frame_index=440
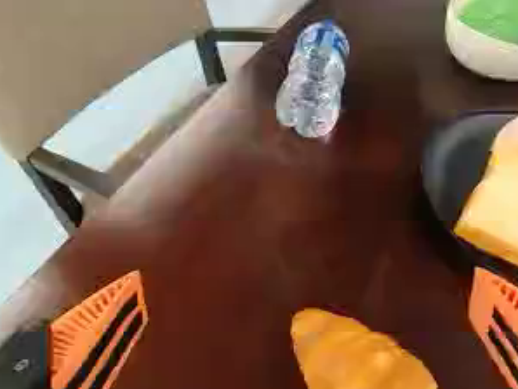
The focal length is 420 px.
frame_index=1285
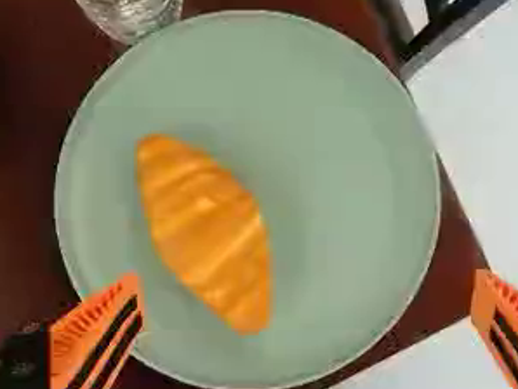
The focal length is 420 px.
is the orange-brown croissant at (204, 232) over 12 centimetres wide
No
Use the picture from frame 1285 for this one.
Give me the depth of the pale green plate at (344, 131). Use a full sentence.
Seen from the camera, the pale green plate at (344, 131) lies at a depth of 29.4 centimetres.
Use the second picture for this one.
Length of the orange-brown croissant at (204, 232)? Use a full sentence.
Physically, the orange-brown croissant at (204, 232) is about 12.0 centimetres in length.
